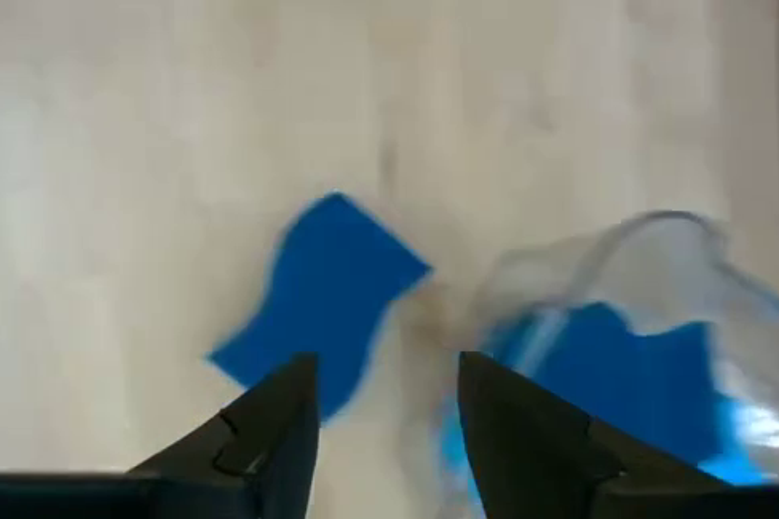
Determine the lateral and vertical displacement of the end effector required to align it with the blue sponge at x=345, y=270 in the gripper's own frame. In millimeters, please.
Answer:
You'd move 10 millimeters to the left and 26 millimeters down.
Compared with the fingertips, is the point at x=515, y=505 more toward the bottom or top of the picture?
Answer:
The point at x=515, y=505 is nearer the bottom of the picture than the fingertips.
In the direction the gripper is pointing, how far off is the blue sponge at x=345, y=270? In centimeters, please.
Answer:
15.1 centimeters from the fingertips.
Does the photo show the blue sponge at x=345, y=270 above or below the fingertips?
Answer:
In the photo, the blue sponge at x=345, y=270 is above the fingertips.
